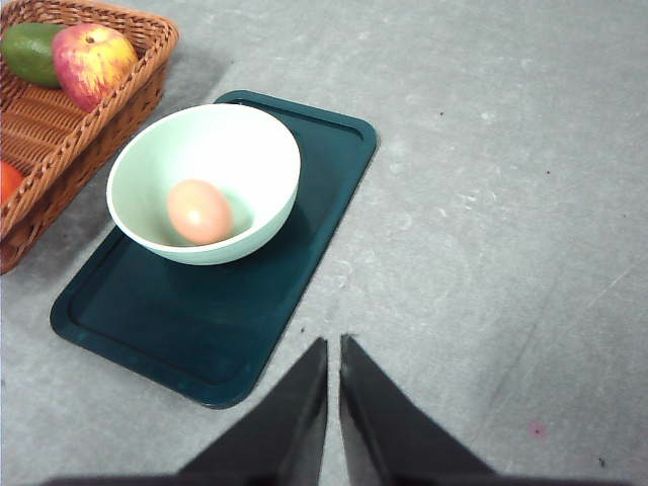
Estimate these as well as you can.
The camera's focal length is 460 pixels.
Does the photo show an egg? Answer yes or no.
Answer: Yes.
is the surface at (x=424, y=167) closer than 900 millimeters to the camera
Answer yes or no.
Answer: Yes.
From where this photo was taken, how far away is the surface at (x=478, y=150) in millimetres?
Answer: 397
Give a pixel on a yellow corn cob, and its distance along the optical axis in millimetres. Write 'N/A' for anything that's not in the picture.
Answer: N/A
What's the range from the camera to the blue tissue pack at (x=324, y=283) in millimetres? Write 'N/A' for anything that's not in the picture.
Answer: N/A
